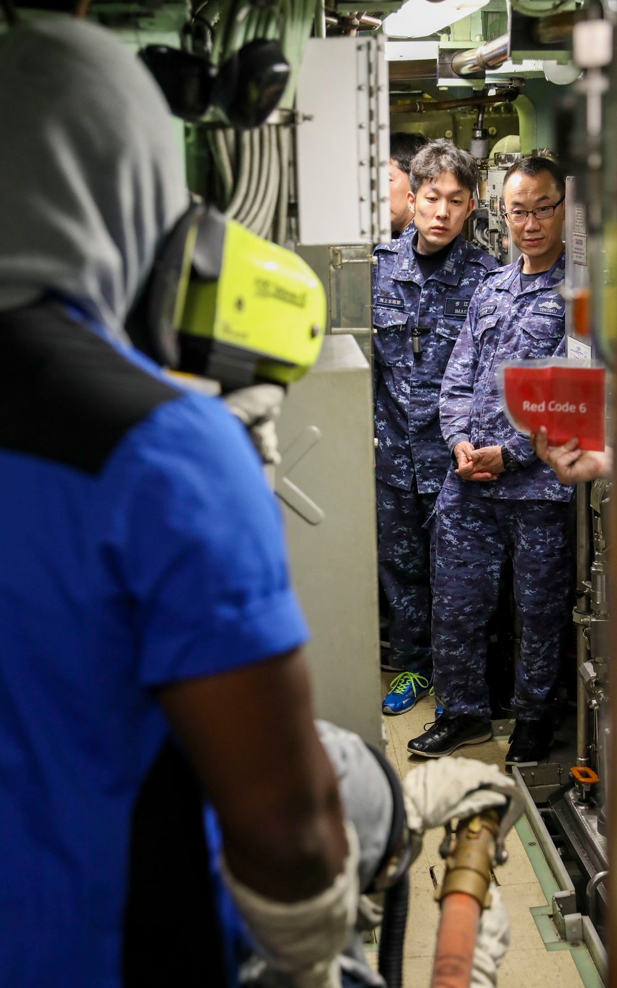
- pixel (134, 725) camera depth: 5.7 ft
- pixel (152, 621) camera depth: 5.4 ft
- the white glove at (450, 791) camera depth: 6.9 ft
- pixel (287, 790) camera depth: 5.5 ft
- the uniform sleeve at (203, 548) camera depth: 5.4 ft
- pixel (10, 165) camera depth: 5.7 ft
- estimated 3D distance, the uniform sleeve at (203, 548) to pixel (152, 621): 0.3 ft
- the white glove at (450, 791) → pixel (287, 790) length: 1.6 ft
